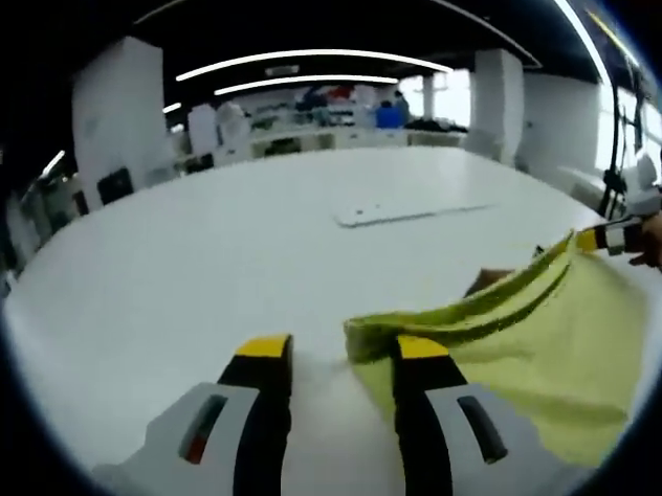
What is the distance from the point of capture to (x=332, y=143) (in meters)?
1.981

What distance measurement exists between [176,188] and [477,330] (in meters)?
0.755

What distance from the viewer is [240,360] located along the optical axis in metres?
0.084

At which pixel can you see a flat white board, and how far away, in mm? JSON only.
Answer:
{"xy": [410, 212], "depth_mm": 277}

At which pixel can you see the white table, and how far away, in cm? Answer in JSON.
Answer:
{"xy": [205, 258], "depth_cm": 22.0}

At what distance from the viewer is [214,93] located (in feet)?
13.535

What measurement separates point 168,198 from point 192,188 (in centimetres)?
7.6

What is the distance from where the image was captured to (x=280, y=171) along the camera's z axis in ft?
1.739

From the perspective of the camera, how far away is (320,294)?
0.167 m

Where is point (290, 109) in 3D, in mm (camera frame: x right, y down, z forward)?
(-1085, -3596, 4940)

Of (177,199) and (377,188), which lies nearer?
(377,188)

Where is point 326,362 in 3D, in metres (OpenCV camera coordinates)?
(-0.003, 0.067, 0.118)

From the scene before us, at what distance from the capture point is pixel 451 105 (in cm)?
374.6

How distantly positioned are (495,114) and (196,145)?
4457 mm

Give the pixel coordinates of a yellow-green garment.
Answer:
(541,342)

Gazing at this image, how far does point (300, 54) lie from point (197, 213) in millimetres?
5281

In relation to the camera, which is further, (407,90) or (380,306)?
(407,90)

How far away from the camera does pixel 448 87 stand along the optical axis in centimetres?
363.3

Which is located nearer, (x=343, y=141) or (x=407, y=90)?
(x=343, y=141)

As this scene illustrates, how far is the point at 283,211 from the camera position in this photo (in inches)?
12.05
